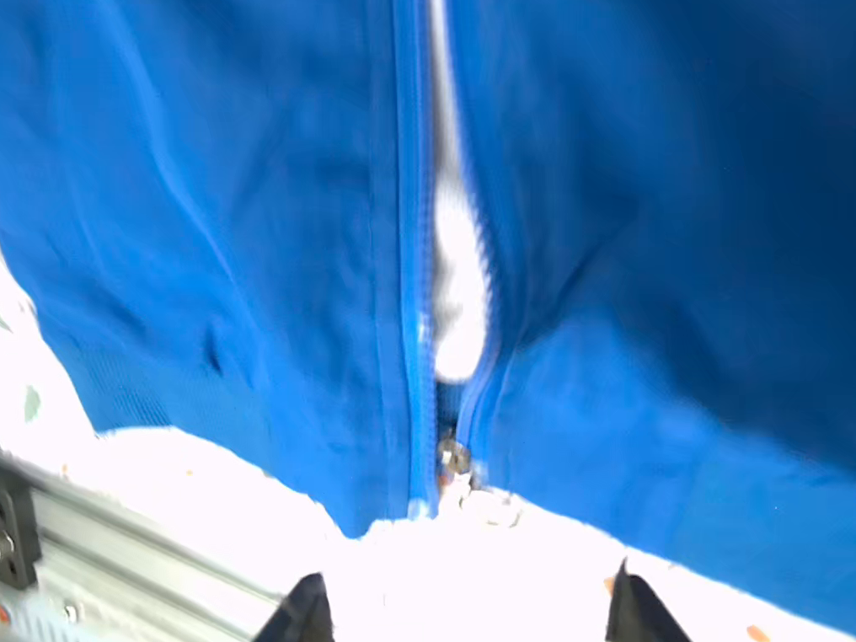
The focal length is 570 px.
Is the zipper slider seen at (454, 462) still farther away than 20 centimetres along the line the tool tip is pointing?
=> no
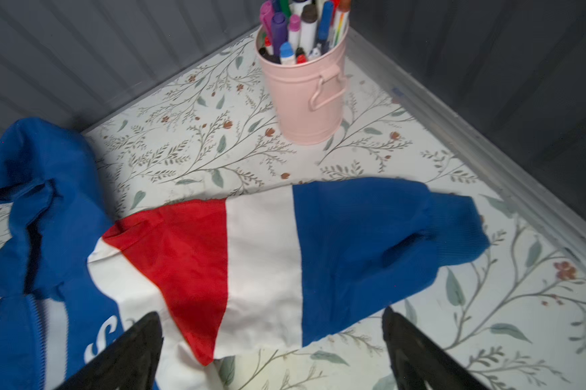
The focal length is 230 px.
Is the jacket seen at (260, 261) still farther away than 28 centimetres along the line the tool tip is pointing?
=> no
